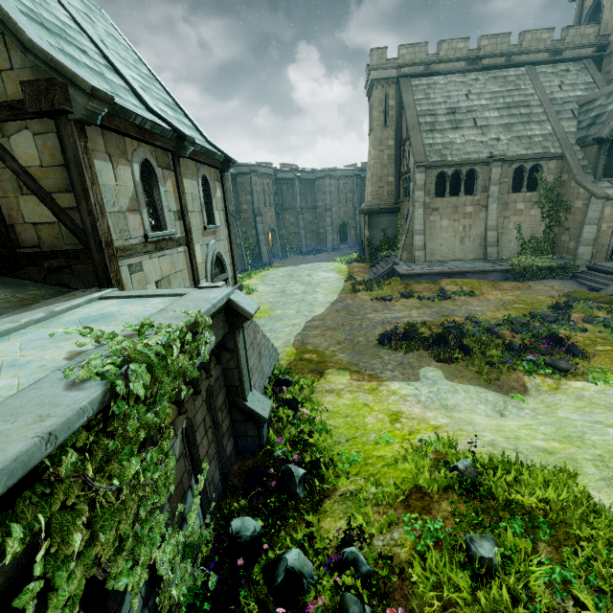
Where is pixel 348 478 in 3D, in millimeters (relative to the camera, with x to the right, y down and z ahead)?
(792, 3267, 5824)

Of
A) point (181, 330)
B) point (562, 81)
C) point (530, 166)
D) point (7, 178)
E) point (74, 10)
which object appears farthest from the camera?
point (562, 81)

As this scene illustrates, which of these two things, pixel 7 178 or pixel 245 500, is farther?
pixel 7 178

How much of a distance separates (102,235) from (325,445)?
21.3ft

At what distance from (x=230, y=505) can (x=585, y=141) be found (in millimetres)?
27351

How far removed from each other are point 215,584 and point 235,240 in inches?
1078

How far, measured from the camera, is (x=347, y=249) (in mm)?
42875

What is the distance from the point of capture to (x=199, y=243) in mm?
11320

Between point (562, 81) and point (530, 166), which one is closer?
point (530, 166)

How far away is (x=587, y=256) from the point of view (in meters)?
18.2

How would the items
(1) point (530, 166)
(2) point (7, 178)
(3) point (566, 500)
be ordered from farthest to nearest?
(1) point (530, 166) → (2) point (7, 178) → (3) point (566, 500)

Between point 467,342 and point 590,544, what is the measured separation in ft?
26.3

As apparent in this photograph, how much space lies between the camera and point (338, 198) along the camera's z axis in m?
41.0

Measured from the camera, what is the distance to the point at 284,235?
3862 centimetres

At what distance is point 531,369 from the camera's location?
9.26 metres

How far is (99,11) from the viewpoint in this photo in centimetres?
1163

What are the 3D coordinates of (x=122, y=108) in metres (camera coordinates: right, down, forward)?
(-4.07, -4.37, 6.77)

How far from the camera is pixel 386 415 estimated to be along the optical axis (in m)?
7.84

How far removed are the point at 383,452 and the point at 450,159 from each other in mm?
21088

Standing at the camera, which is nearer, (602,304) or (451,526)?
(451,526)

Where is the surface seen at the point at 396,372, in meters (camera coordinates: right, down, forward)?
(2.93, 2.15, 10.03)

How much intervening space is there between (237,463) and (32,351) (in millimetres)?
4765

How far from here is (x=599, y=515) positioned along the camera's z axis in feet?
13.4
